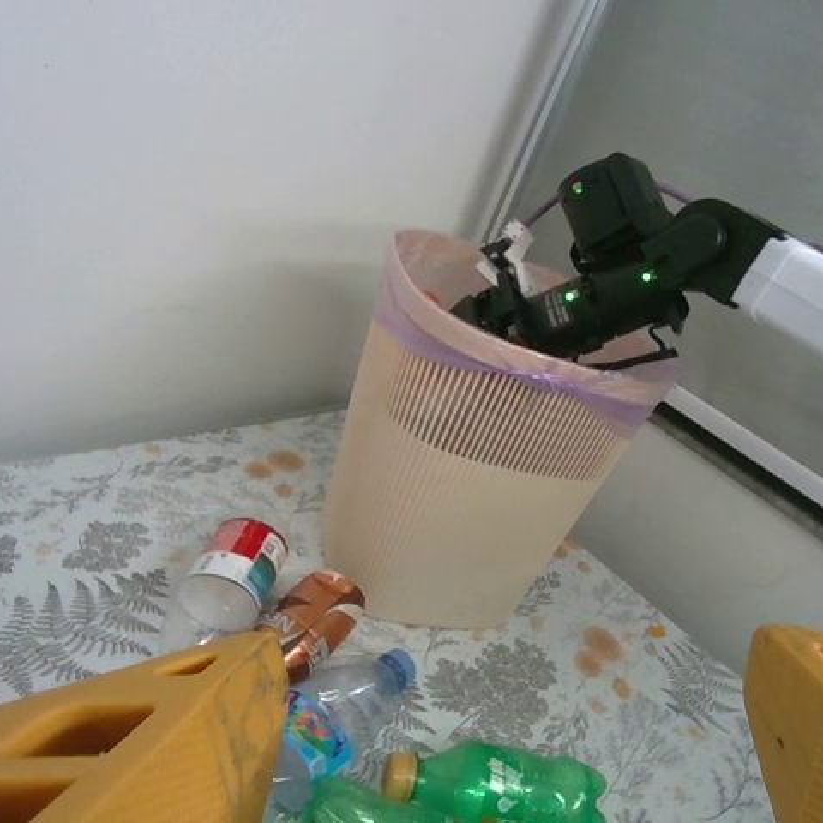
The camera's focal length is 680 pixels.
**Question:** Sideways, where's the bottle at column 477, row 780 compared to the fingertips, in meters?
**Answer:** 0.021 m left

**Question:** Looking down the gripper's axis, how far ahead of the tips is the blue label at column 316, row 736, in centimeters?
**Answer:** 23.5 cm

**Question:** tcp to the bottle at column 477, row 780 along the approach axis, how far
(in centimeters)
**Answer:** 23.2 cm

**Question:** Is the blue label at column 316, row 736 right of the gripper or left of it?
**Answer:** left

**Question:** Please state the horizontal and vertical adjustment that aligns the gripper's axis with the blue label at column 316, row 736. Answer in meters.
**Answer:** 0.126 m left; 0.308 m down

